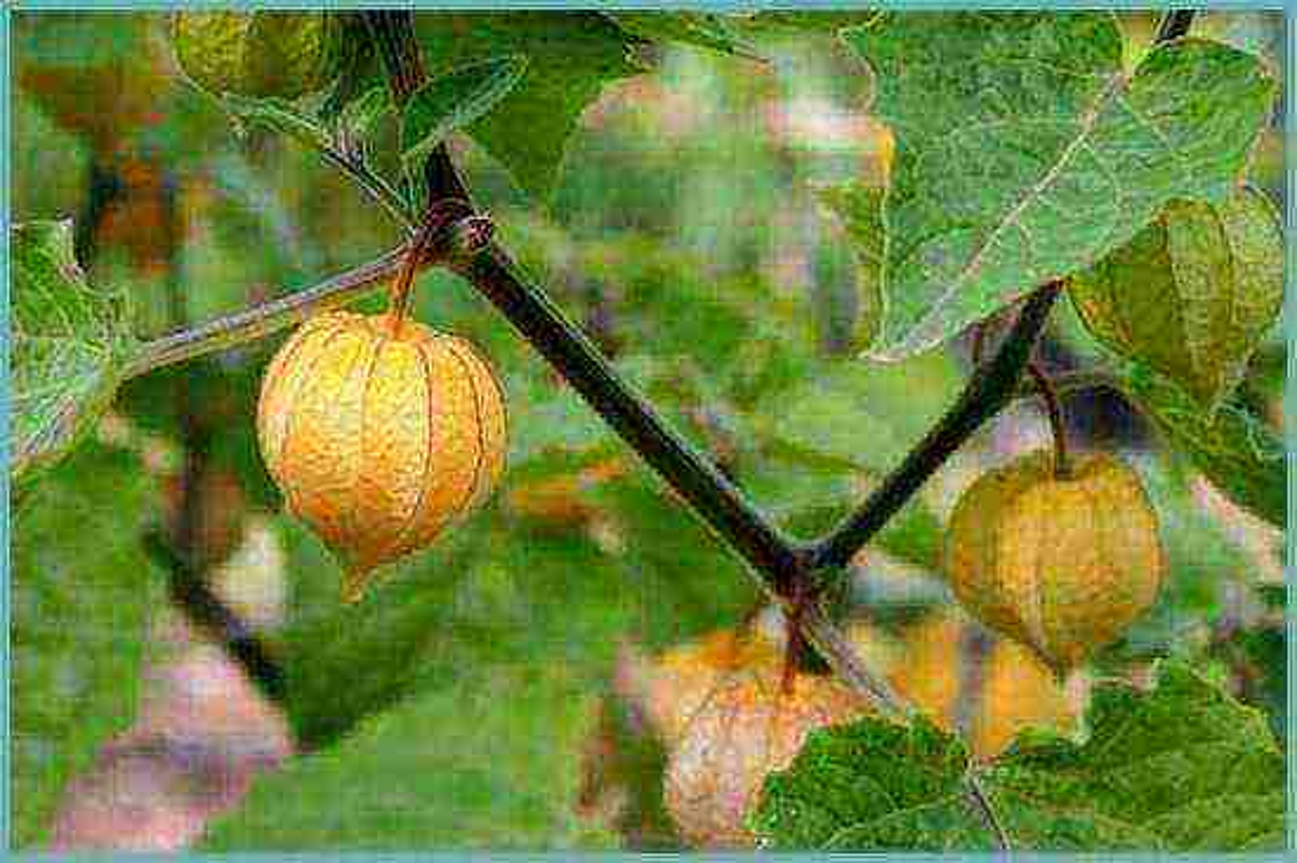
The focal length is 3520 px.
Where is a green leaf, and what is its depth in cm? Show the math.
Position in the image: (1045, 781)
Edges: (762, 805), (1281, 767)
Size in pixels = √((1281 - 762)² + (805 - 767)²) = 520 px
True size ≈ 7.3 cm
Distance = focal length · true size / size in pixels = 3520 · 7.3 / 520 = 49.4 cm
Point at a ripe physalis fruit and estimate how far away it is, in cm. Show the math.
Position in the image: (380, 435)
Edges: (340, 312), (413, 550)
Size in pixels = √((413 - 340)² + (550 - 312)²) = 249 px
True size ≈ 3.2 cm
Distance = focal length · true size / size in pixels = 3520 · 3.2 / 249 = 45.2 cm
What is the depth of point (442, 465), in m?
0.45
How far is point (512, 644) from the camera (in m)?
0.67
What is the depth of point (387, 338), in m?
0.46
